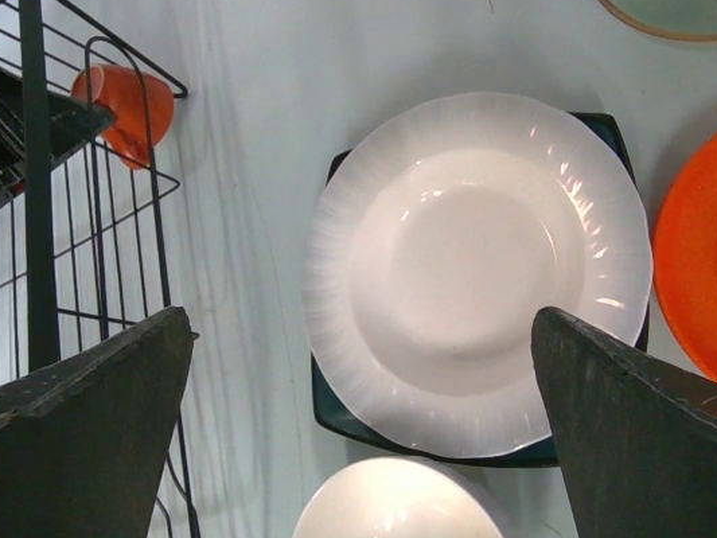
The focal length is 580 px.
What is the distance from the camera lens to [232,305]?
414 mm

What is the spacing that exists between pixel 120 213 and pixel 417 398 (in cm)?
32.5

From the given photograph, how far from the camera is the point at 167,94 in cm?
44.5

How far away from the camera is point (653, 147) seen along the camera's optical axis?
29.4 centimetres

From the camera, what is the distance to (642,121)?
29.9 cm

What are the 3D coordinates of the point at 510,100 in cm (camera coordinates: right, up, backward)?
(7.6, 8.5, -28.7)

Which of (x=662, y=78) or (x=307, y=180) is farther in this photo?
(x=307, y=180)

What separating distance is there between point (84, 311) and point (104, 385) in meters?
0.433

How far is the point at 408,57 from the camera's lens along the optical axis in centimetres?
37.7

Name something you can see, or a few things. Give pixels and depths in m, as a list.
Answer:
- dark teal square plate [338, 417]: 0.329 m
- white bowl [480, 269]: 0.311 m

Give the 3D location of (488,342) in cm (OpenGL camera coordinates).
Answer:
(6.8, -3.8, -30.2)

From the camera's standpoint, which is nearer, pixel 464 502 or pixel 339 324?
pixel 464 502

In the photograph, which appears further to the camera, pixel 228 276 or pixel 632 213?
pixel 228 276

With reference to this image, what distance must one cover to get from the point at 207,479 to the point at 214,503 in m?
0.016

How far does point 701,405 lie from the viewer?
0.272ft

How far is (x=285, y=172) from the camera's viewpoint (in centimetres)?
41.1

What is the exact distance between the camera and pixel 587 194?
0.265 meters

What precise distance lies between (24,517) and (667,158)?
30.6 cm
